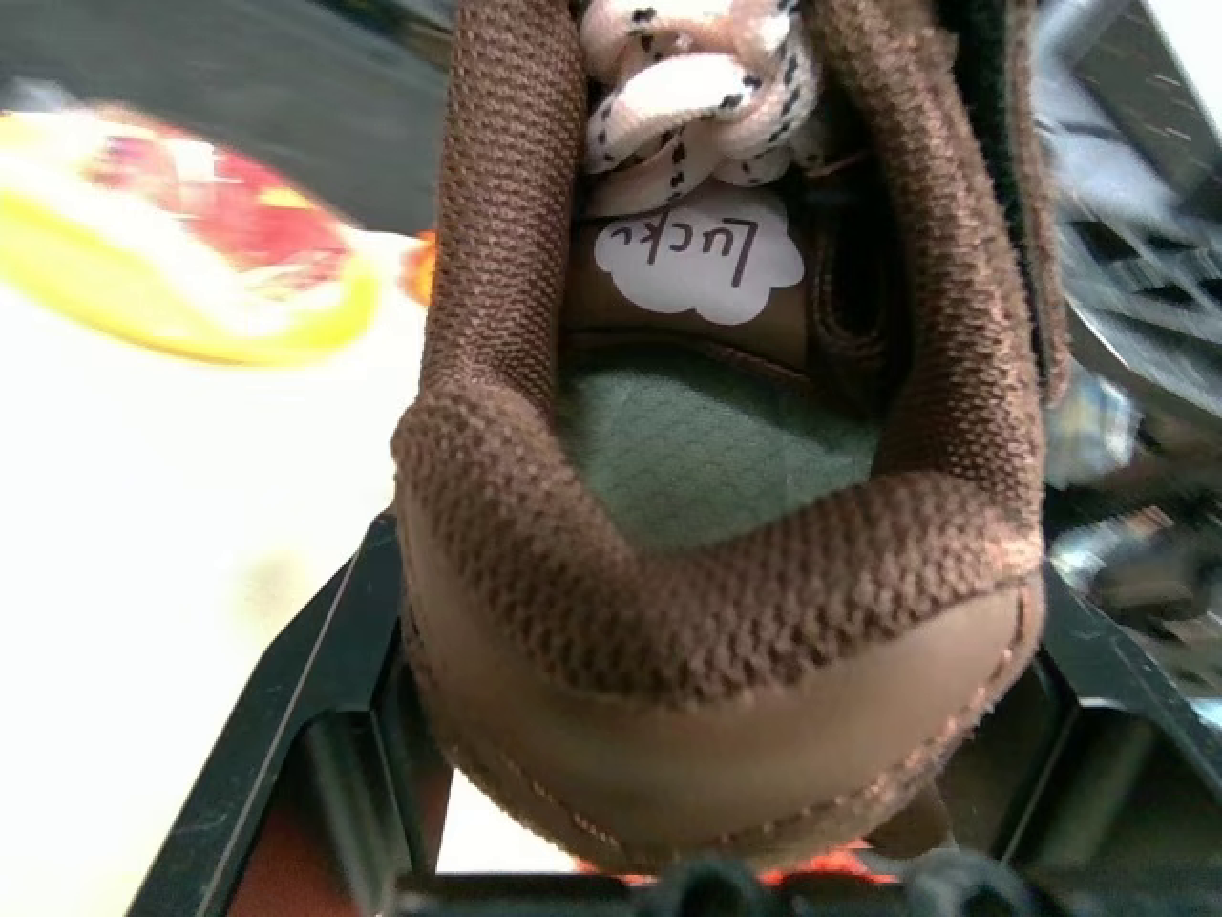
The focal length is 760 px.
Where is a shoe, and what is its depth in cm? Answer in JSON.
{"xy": [718, 444], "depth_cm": 7.7}
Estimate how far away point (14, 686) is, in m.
0.20
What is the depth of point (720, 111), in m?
0.06
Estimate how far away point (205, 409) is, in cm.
31.8
